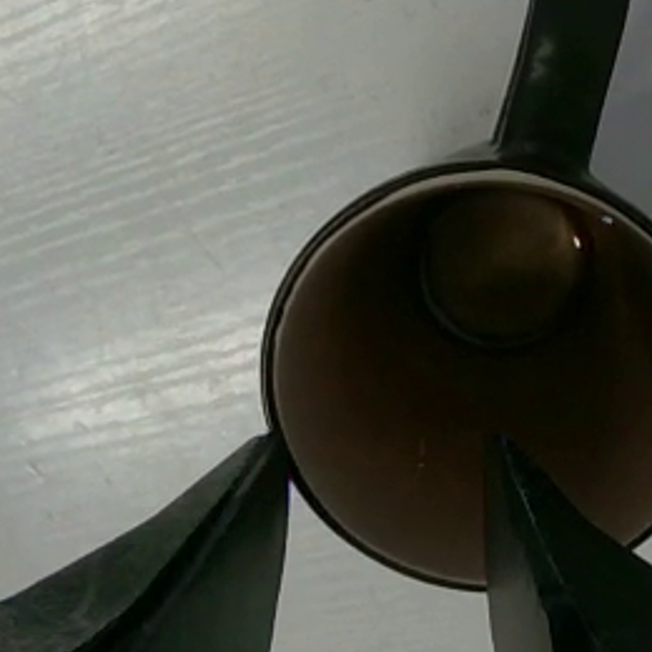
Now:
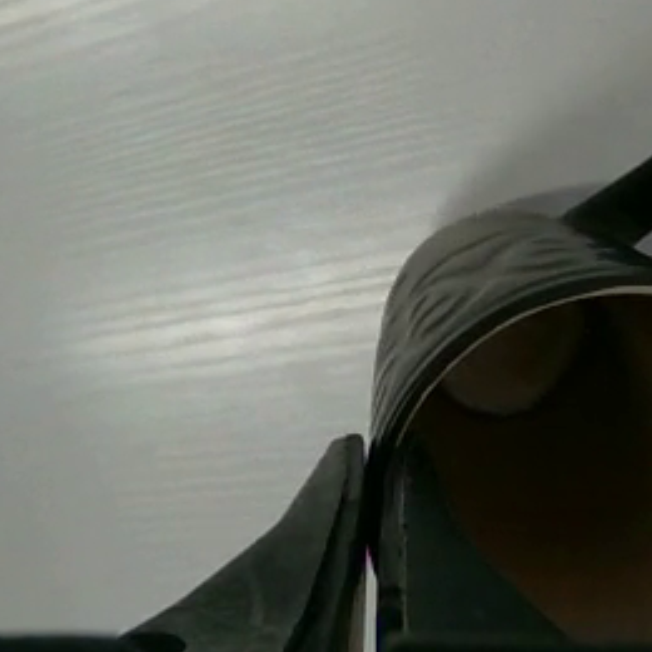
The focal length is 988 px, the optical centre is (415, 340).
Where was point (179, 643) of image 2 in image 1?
on the gripper
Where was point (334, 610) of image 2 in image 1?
on the gripper
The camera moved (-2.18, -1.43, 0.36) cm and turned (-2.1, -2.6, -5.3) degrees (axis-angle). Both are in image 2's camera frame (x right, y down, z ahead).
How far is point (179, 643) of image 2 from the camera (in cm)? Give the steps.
Match in image 1: it moves with the camera, so can't triangulate
Depth by eye ≈ 7.4 cm
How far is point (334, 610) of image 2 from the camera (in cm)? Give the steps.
Match in image 1: it moves with the camera, so can't triangulate
Depth by eye ≈ 8.6 cm
